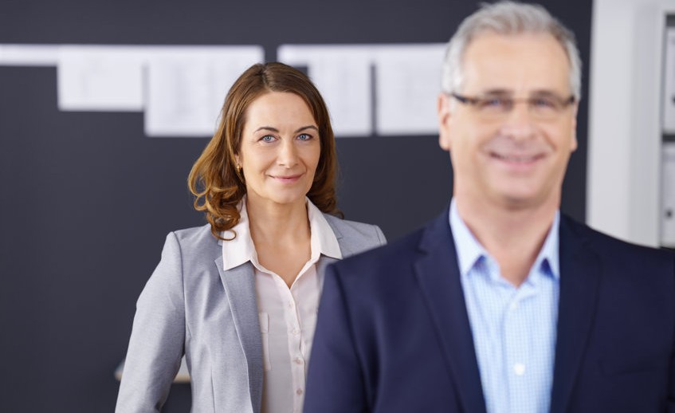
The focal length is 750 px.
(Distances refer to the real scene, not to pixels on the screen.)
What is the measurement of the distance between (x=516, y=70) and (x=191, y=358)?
3.65 feet

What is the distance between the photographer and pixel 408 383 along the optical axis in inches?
40.0

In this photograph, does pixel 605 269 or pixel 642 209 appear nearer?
pixel 605 269

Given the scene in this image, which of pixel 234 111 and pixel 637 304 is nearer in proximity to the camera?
pixel 637 304

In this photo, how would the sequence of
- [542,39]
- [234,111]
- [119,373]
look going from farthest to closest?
[119,373], [234,111], [542,39]

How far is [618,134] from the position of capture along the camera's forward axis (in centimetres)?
366

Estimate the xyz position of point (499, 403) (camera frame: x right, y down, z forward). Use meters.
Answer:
(0.22, 0.27, 1.04)

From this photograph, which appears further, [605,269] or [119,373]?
[119,373]

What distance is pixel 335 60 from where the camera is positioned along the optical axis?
3.63 meters

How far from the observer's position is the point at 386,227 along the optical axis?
3711 millimetres

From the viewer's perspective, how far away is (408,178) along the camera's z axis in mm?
3684

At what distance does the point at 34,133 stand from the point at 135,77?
0.55m

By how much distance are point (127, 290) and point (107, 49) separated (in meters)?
1.16

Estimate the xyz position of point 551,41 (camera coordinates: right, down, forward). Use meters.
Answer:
(0.28, -0.22, 0.98)

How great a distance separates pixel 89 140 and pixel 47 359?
1.09 meters

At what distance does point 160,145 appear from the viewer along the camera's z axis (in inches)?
141

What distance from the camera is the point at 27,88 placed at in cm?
355

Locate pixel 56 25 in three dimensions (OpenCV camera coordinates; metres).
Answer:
(-1.33, -0.85, 3.53)

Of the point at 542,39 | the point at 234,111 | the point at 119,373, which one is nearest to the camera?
the point at 542,39

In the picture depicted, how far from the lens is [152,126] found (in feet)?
11.8

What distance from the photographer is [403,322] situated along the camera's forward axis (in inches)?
40.8

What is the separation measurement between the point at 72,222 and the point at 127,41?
35.8 inches

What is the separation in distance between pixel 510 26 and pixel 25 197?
3.12 metres
